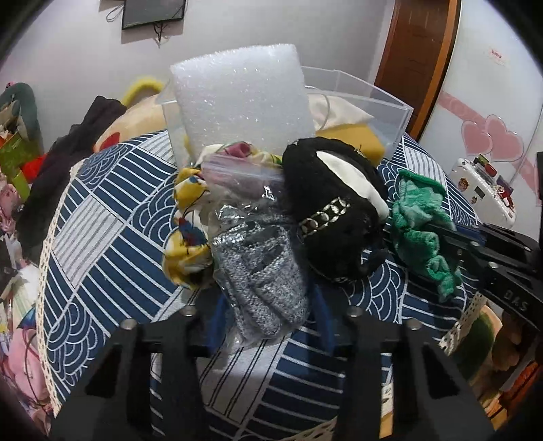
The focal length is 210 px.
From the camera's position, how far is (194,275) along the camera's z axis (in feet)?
0.33

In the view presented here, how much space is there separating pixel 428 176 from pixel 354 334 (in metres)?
0.27

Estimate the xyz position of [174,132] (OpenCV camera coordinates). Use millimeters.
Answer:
(-75, -67, 138)

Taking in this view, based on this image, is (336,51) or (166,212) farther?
(336,51)

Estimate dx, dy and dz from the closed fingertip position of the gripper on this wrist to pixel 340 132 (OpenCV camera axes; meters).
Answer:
(0.062, -0.112, 0.038)

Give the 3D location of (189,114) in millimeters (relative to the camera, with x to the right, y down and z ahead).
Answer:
(-44, -55, 94)

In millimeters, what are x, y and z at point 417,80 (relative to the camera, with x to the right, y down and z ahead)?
(1315, -1251, 1222)

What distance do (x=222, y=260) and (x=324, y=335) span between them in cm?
5.3

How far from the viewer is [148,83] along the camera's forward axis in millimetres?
984

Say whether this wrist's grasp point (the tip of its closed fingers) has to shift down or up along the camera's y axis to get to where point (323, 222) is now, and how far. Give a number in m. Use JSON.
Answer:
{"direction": "up", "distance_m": 0.034}

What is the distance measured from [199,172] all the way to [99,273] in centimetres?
11.4

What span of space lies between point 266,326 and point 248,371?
32mm

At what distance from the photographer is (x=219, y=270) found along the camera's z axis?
8.8 centimetres

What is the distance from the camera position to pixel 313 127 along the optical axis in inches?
4.99

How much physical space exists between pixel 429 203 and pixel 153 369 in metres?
0.22

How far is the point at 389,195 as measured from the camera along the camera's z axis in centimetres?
19.1

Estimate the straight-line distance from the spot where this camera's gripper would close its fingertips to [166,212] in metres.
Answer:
0.09

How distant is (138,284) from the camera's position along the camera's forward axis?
11.2 centimetres

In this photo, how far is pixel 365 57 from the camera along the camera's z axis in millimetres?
1475

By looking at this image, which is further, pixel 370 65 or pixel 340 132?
pixel 370 65

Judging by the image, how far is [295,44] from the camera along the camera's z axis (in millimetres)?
1198

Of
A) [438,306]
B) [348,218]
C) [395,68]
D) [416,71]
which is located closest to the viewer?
[348,218]

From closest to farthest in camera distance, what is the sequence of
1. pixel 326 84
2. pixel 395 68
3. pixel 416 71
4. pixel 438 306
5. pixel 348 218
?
pixel 348 218
pixel 438 306
pixel 326 84
pixel 416 71
pixel 395 68

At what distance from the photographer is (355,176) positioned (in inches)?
4.11

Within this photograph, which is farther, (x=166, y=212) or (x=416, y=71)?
(x=416, y=71)

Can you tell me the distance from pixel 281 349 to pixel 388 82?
232.8 cm

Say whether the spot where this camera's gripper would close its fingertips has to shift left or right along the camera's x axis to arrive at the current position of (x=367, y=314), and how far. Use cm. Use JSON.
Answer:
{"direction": "right", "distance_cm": 3.9}
